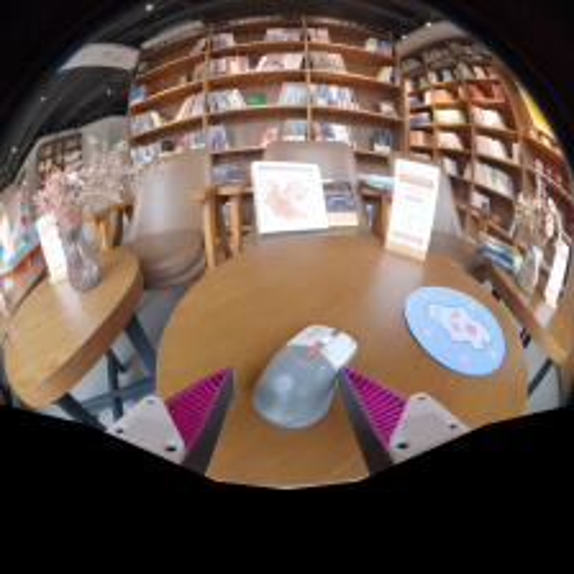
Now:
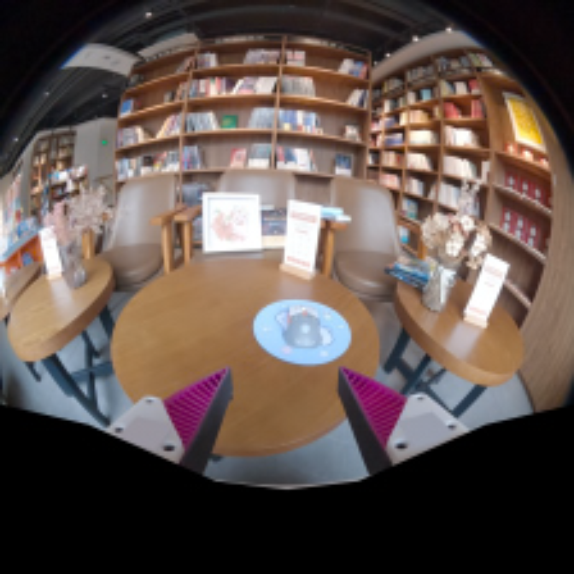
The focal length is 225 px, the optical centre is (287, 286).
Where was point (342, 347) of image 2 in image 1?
[499, 342]
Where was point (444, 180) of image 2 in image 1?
[478, 160]
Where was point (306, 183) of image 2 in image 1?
hidden
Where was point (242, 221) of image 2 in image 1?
[301, 195]
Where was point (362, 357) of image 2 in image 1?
[514, 350]
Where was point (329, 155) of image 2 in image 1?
[366, 131]
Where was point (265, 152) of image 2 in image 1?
[300, 129]
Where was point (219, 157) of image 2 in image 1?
[247, 137]
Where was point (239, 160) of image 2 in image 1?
[271, 138]
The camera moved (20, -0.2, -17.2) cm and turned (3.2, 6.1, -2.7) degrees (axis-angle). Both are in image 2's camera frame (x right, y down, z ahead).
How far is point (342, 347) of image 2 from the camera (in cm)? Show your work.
In image 1: (499, 342)
Lens distortion: too large to triangulate
Depth by eye ≈ 41.6 cm
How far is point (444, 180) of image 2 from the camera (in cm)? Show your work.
In image 1: (478, 160)
Lens distortion: too large to triangulate
Depth by eye ≈ 182.9 cm
